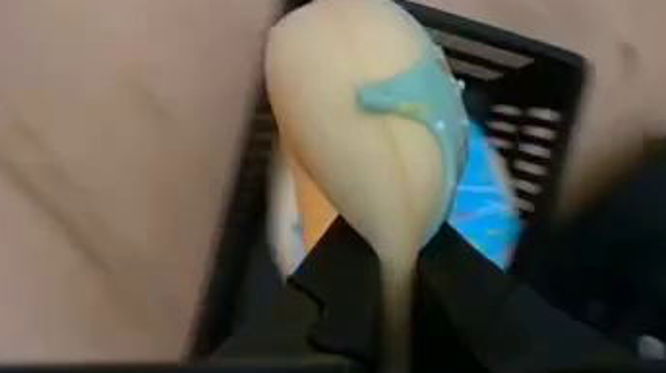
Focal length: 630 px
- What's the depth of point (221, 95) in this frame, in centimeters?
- 25.4 cm.
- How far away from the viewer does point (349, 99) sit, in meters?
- 0.096 m.
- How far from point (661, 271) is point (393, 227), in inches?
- 6.9 in.
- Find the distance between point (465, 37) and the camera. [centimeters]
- 21.6 cm.
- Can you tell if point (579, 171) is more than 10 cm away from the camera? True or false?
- True.
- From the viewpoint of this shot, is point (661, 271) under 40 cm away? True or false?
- True.
